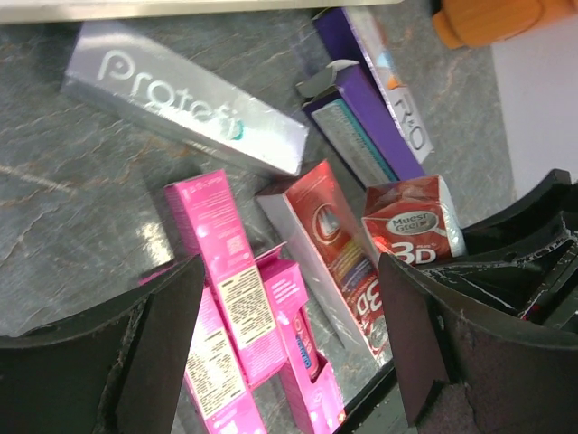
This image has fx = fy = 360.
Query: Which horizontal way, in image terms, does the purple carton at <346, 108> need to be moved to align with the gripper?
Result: Left.
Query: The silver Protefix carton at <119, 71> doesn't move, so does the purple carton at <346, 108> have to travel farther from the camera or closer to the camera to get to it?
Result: Closer.
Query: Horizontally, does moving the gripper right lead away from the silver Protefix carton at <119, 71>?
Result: Yep.
